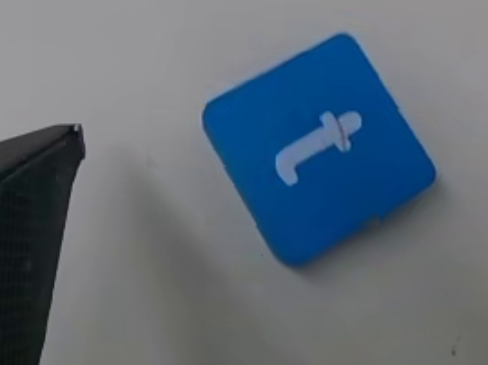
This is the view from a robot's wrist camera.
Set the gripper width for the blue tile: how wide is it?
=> 2.8 cm
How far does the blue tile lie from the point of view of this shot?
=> 11.1 cm
